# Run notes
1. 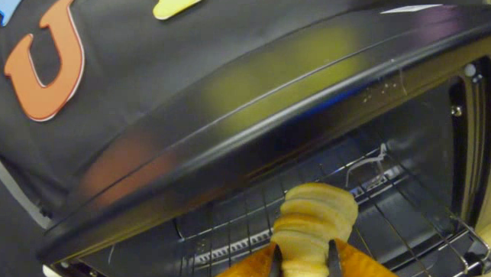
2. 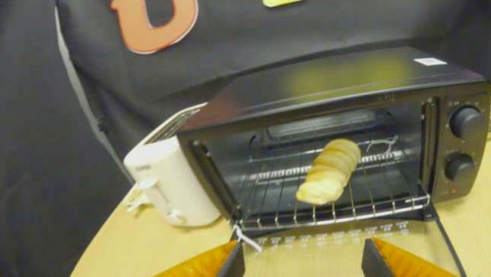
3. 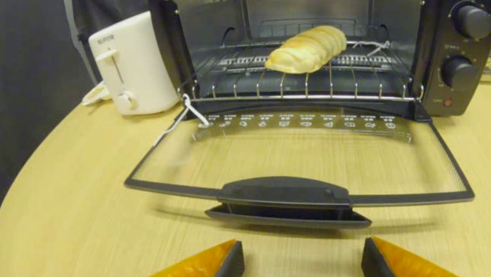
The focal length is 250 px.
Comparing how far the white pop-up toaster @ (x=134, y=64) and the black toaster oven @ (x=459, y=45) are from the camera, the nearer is the black toaster oven.
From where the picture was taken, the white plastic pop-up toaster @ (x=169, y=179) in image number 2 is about 31.9 cm away.
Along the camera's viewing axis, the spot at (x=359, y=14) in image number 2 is 48.2 cm out.
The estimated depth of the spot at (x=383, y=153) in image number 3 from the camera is 20.0 cm.
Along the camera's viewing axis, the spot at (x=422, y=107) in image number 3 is 19.0 cm out.
